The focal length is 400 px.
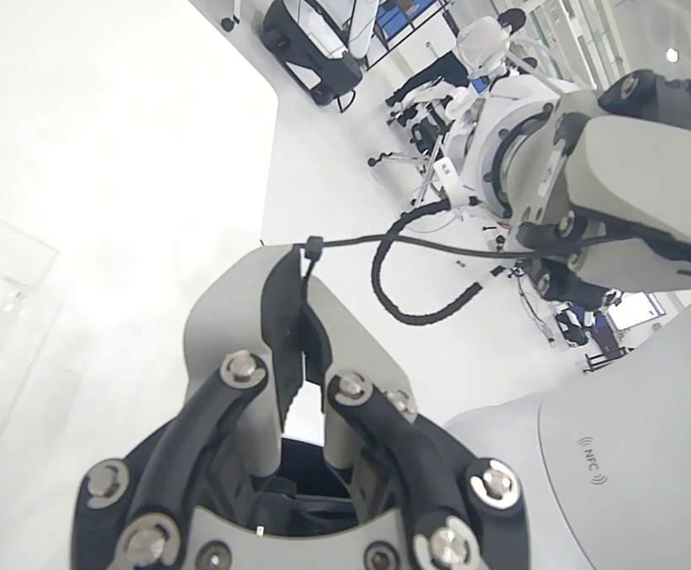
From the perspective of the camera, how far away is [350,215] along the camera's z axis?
2.53 m

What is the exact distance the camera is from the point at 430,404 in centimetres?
232.0

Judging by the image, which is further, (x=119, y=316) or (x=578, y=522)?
(x=578, y=522)

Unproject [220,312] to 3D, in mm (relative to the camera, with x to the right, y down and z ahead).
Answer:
(-33, 7, 106)

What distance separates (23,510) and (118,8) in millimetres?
484

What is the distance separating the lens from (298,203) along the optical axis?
2099 millimetres

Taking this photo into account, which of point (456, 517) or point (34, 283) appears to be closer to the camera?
point (456, 517)

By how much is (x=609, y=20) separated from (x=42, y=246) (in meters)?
6.77

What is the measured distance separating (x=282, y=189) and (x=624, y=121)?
6.577 ft

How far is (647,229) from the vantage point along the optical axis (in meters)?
0.10

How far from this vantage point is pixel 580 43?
5337mm

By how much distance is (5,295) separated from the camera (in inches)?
8.02

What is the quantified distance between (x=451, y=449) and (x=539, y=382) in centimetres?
424.6

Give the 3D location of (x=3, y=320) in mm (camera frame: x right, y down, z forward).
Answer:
(-188, 20, 198)

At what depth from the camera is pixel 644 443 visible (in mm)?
333

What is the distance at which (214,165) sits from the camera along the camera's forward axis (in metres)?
0.42

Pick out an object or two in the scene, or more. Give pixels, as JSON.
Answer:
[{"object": "zip tie", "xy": [350, 245]}]

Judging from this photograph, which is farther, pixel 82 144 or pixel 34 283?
pixel 82 144
